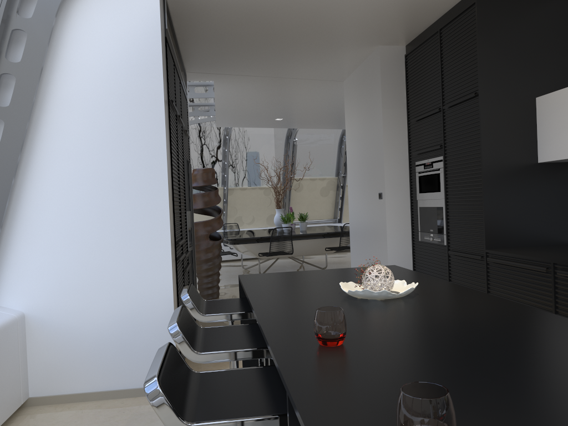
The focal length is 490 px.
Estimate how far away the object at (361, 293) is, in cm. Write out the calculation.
Edge pixels: (340, 286), (418, 284)
Real size ~ 34.9 cm
Size in pixels = sqrt((418 - 340)**2 + (286 - 284)**2) = 78 px
Depth = focal length * real size / size in pixels = 490 * 34.9 / 78 = 219.2 cm
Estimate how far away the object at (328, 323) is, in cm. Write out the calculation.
Edge pixels: (330, 306), (330, 346)
Real size ~ 11.9 cm
Size in pixels = 346 - 306 = 40 px
Depth = focal length * real size / size in pixels = 490 * 11.9 / 40 = 145.8 cm
